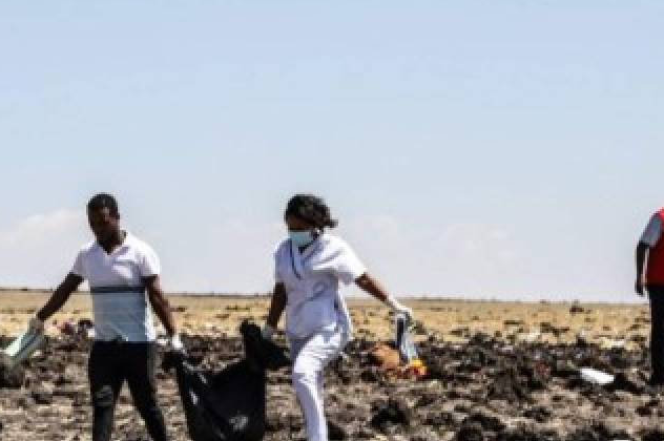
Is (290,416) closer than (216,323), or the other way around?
(290,416)

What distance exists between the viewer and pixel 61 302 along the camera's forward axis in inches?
470

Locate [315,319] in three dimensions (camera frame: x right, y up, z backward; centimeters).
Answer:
(-11, -66, -1118)

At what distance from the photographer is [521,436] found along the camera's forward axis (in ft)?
40.9

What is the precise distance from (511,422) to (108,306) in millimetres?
4049

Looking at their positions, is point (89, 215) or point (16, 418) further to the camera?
point (16, 418)

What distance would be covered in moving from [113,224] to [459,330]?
23201mm

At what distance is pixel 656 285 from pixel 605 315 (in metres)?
30.1

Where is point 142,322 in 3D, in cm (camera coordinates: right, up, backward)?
(-128, -69, -1132)

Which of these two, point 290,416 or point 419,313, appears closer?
point 290,416

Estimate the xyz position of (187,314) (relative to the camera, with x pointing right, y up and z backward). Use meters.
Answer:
(-3.78, -2.46, -43.96)

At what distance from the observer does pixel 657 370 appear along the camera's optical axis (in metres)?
16.3

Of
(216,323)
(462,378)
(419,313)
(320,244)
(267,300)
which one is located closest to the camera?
(320,244)

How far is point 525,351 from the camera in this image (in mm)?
23798

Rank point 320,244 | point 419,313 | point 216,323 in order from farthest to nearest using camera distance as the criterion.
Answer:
point 419,313, point 216,323, point 320,244

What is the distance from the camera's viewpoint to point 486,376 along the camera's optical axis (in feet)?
58.7

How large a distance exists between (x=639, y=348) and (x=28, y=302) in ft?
141

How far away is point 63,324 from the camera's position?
30.6 meters

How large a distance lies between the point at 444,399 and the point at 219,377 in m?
4.20

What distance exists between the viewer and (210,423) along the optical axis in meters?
11.4

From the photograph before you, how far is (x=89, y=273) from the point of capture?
1129 cm

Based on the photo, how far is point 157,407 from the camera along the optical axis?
11.5 metres

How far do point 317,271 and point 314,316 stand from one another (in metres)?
0.31
